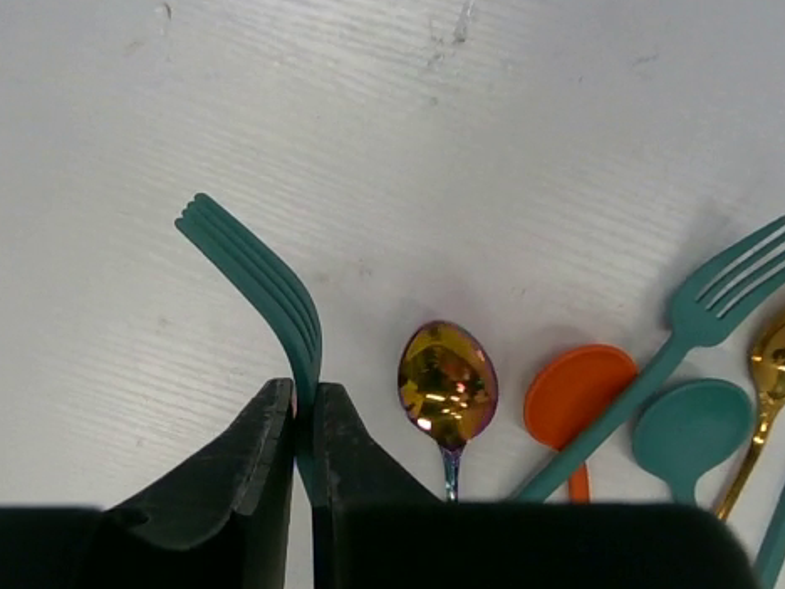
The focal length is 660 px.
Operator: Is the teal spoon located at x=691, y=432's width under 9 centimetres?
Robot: Yes
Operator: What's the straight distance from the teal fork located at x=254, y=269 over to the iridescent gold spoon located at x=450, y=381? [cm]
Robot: Roughly 10.4 centimetres in a straight line.
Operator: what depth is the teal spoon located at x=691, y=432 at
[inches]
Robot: Close to 8.8 inches.
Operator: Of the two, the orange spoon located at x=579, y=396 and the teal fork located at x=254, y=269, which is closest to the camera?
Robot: The teal fork is closer.
